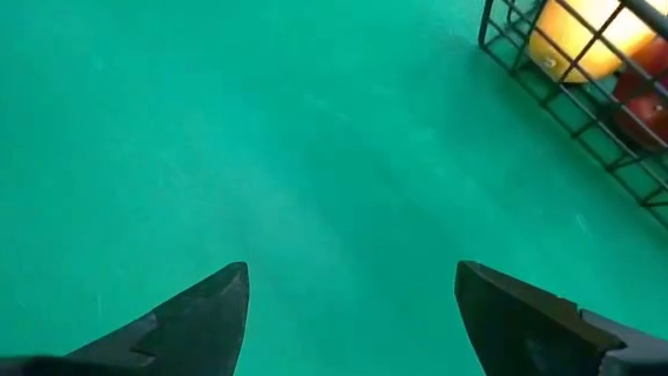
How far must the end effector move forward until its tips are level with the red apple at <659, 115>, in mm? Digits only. 113
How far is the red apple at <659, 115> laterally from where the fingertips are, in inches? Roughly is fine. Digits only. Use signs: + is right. +7
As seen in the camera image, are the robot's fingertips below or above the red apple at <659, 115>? below
